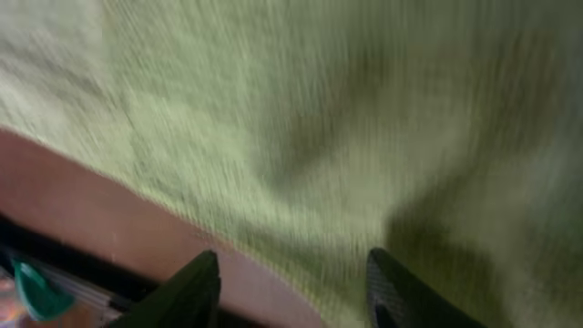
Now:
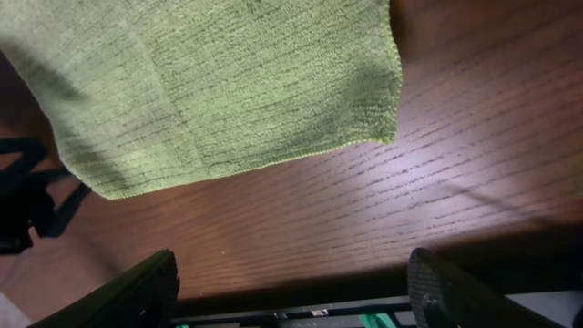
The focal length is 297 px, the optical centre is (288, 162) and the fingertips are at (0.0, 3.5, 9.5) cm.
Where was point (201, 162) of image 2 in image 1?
[132, 166]
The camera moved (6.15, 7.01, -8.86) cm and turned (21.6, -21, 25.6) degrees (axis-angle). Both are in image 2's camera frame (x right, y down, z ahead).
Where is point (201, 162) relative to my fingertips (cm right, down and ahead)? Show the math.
Same point in image 1: (132, 166)
Lens distortion: small
Corrected for the turn = (132, 166) rotated by (-21.6, 21, -25.6) degrees = (283, 320)
Parallax in y = 320 - 162 = 158 px
Pixels from centre = 320 - 162 = 158 px
Depth = (focal length * move down - pixels from centre * move ahead) / parallax = (297 * 7.01 - 158 * (-8.86)) / 158 = (2081.97 - (-1399.88)) / 158 = 3481.85 / 158 = 22.0 cm
Right of the camera = (x - centre x) * depth / focal length = (201 - 288) * 22.0 / 297 = -6.4 cm
Down from the camera = (y - centre y) * depth / focal length = (162 - 162) * 22.0 / 297 = 0.0 cm
Offset = (right, down, depth) - fingertips = (-6.4, 0.0, 22.0) - (0.0, 3.5, 9.5) = (-6.4, -3.5, 12.5) cm
Between the fingers? no
